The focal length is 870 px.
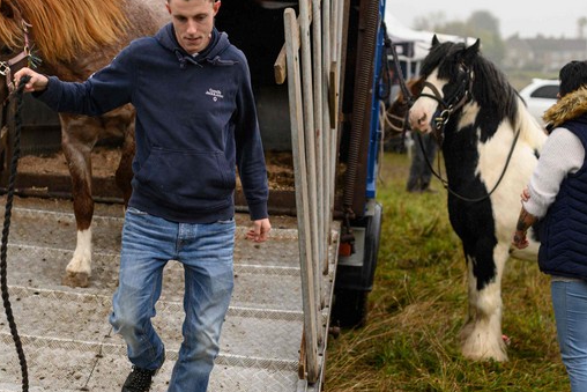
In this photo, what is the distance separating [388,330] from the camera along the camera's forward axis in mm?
5316

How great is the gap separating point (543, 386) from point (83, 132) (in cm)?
280

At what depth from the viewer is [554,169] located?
3703mm

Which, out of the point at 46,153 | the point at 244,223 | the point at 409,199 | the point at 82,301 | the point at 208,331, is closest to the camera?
the point at 208,331

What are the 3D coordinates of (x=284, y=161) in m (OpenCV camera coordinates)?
(-0.07, -0.27, 6.70)

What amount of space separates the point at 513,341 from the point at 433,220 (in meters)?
3.11

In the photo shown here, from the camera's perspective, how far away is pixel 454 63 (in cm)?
507

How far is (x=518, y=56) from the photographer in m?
65.3

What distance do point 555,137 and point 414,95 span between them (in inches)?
61.3

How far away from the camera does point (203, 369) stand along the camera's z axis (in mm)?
3149

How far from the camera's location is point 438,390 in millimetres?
4506

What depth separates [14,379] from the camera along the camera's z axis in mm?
3572

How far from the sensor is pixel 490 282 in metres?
5.08

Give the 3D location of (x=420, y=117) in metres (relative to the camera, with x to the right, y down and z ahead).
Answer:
(0.74, -0.46, 5.06)

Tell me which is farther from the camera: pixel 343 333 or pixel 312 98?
pixel 343 333

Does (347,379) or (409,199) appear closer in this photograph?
(347,379)

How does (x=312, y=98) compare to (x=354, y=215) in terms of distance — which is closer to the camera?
(x=312, y=98)

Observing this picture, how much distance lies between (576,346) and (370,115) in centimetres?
175

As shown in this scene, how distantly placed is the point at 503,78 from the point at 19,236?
2934 mm

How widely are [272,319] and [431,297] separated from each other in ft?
7.74

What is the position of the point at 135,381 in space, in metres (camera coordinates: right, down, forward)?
(-0.62, 0.72, 3.40)

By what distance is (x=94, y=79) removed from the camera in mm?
3127

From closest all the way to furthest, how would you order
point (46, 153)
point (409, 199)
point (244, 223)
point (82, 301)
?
point (82, 301) → point (244, 223) → point (46, 153) → point (409, 199)
